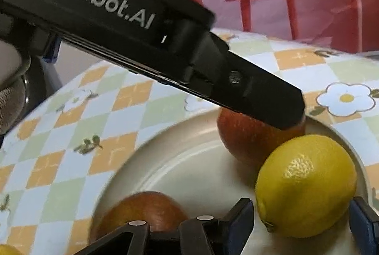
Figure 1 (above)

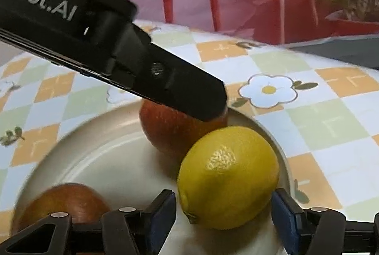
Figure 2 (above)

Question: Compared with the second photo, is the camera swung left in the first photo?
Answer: Yes

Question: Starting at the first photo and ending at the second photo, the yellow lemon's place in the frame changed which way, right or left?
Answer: Left

